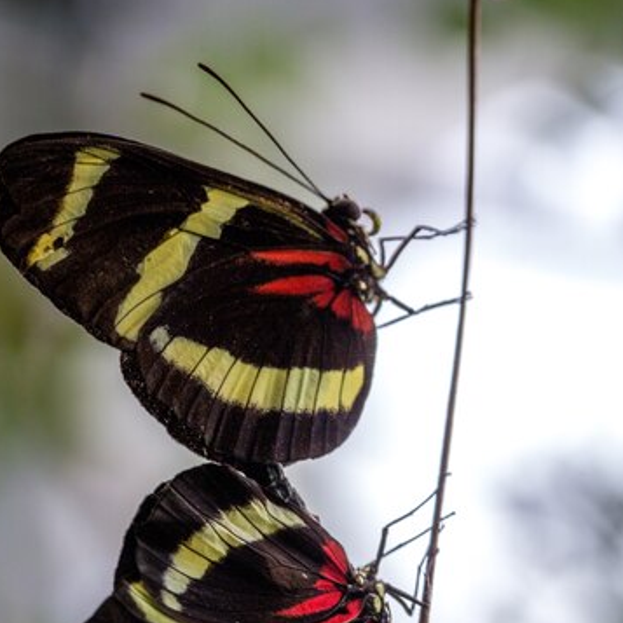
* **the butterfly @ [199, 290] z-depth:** 0.18 m.
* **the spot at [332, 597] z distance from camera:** 0.18 m.
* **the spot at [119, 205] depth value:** 0.18 m.
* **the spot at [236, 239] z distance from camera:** 0.19 m.
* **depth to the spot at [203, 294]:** 0.18 m.
